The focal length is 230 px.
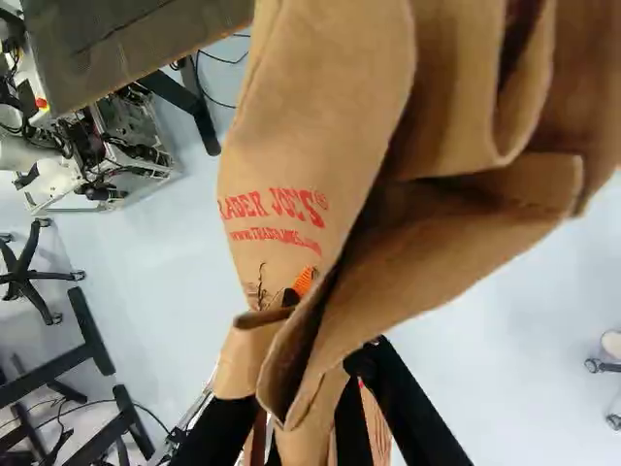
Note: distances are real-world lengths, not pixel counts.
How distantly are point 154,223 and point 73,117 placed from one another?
0.612 m

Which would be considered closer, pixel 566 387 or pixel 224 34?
pixel 224 34

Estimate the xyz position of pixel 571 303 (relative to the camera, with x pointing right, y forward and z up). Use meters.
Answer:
(1.218, 1.093, -0.296)

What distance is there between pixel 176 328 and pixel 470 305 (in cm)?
163.3

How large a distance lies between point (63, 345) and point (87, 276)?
0.551 metres

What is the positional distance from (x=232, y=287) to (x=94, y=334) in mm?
976

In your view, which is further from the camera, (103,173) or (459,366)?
(459,366)

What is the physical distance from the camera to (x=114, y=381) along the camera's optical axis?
1.472 m

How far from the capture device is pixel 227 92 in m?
1.156

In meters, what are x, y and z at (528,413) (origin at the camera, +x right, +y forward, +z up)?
(1.117, 1.202, -0.917)

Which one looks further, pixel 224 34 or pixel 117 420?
pixel 117 420

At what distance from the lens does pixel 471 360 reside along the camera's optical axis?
1.194 m

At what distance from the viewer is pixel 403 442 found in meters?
0.095

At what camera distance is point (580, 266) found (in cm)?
106.4

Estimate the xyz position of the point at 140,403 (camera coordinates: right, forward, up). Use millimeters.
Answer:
(-1174, 1477, -1050)

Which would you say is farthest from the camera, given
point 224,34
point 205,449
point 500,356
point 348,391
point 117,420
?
point 117,420

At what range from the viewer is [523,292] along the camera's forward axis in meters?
1.113

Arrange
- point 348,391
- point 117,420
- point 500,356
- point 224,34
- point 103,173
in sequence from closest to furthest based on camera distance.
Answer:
1. point 348,391
2. point 224,34
3. point 103,173
4. point 500,356
5. point 117,420

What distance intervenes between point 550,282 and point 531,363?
17.02 inches

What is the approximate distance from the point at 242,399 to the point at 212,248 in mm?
1306

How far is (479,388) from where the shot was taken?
3.976 ft

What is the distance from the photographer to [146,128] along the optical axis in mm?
1068

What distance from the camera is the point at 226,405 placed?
0.307ft
